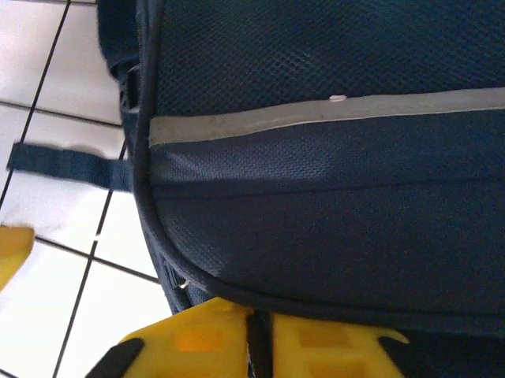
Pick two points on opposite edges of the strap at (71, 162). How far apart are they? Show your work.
Actual size ≈ 2.4 cm
Edges: (68, 179), (74, 150)
Size in the image = √((74 − 68)² + (179 − 150)²) = 30 px
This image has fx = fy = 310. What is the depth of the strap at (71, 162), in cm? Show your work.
Distance = focal length × actual size / size in the image = 310 × 2.4 / 30 = 24.8 cm
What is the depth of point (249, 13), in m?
0.101
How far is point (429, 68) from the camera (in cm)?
8.4
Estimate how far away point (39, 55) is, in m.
0.270
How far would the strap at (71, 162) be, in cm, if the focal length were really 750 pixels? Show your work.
Distance = focal length × actual size / size in the image = 750 × 2.4 / 30 = 60.0 cm
